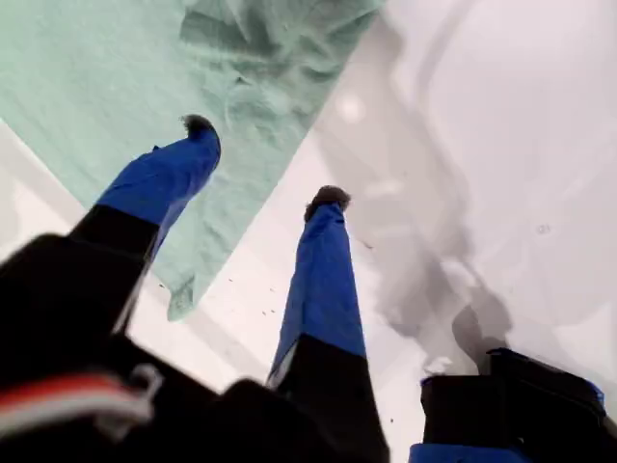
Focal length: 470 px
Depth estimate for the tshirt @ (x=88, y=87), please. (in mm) About 286 millimetres.
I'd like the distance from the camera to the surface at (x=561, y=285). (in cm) About 24.6 centimetres.
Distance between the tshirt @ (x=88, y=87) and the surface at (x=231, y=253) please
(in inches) About 5.2 inches.
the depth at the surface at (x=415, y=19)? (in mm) About 199 millimetres.
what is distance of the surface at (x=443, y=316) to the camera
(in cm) About 28.3 centimetres.
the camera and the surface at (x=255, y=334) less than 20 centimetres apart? No.
